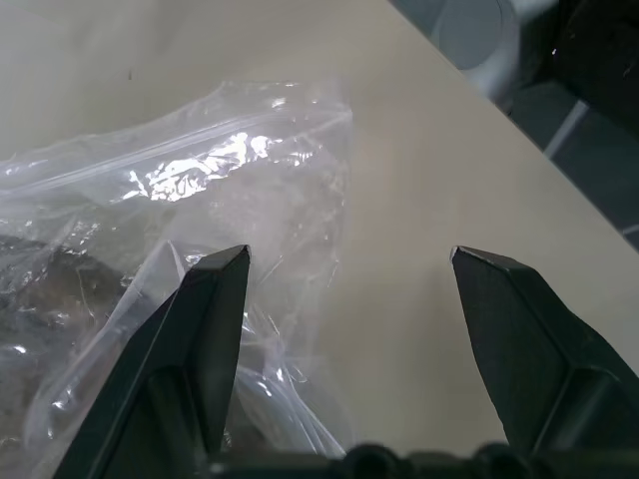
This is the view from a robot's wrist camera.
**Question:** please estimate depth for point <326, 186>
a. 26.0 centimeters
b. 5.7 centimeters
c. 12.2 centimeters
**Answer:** c.

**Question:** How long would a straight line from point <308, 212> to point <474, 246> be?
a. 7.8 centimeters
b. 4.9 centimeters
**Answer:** b.

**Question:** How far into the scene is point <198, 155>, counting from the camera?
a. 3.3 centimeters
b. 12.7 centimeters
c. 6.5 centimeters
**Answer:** b.

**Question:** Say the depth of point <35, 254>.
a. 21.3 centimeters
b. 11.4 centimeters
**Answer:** b.

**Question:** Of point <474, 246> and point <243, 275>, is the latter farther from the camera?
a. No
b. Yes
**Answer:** a.

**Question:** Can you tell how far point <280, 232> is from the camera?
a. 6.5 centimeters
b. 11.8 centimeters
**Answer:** b.

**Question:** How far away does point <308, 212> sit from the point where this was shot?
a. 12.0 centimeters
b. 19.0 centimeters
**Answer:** a.

